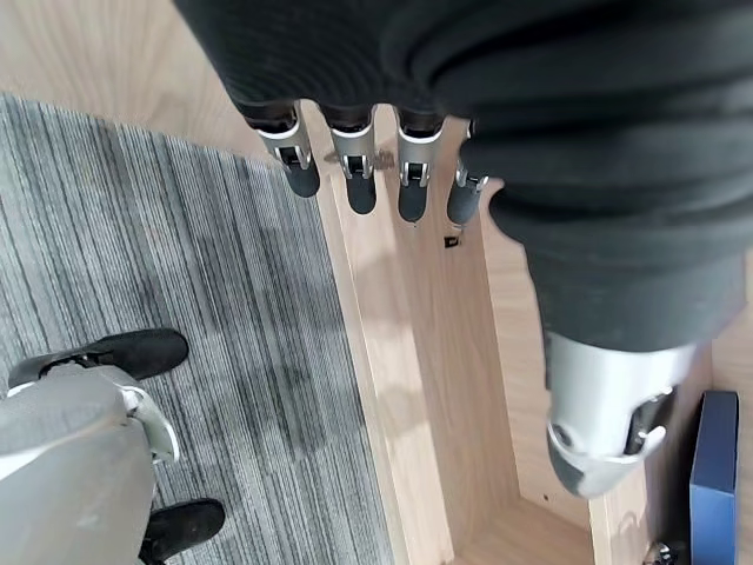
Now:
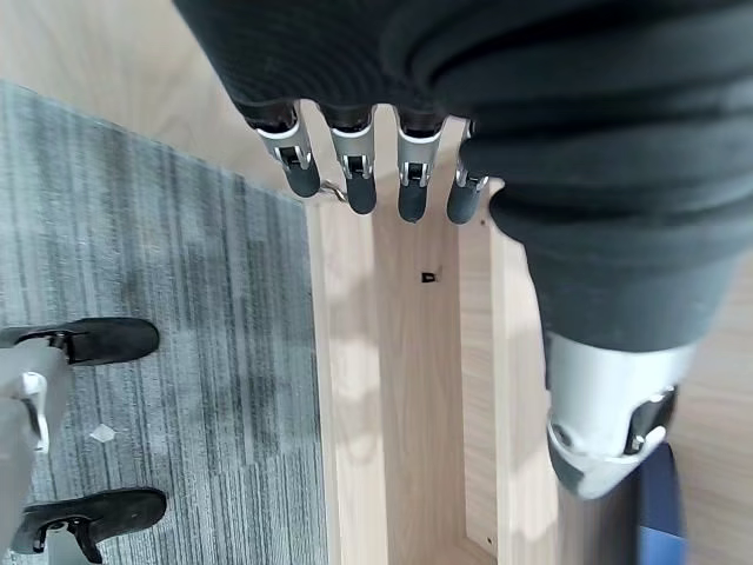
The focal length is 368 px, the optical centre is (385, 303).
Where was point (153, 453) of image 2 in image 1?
[202, 463]
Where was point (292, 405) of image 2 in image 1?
[331, 394]
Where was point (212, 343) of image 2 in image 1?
[242, 343]
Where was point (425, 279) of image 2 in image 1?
[448, 244]
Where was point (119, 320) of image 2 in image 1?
[143, 333]
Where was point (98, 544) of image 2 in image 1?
[163, 563]
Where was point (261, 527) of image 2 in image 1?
[321, 519]
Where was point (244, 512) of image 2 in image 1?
[301, 507]
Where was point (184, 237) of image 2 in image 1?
[193, 234]
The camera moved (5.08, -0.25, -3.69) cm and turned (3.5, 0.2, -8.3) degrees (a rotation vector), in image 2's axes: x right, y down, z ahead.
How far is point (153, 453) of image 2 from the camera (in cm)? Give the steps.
Same point in image 1: (202, 463)
Lens distortion: small
With the camera's turn undone = (202, 463) rotated by (-3.5, -0.2, 8.3) degrees = (172, 461)
Shift in x = 172 - 153 = 19 px
Pixels from centre = 172 - 385 = -213 px
Depth = (focal length × move right - pixels from centre × move ahead) / shift = (368 × 5.08 - (-213) × (-3.69)) / 19 = (1869.44 - 785.97) / 19 = 1083.47 / 19 = 57.0 cm
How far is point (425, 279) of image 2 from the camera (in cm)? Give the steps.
Same point in image 1: (448, 244)
Lens distortion: small
With the camera's turn undone = (448, 244) rotated by (-3.5, -0.2, 8.3) degrees = (452, 276)
Shift in x = 452 - 425 = 27 px
Pixels from centre = 452 - 385 = 67 px
Depth = (focal length × move right - pixels from centre × move ahead) / shift = (368 × 5.08 - 67 × (-3.69)) / 27 = (1869.44 - (-247.23)) / 27 = 2116.67 / 27 = 78.4 cm
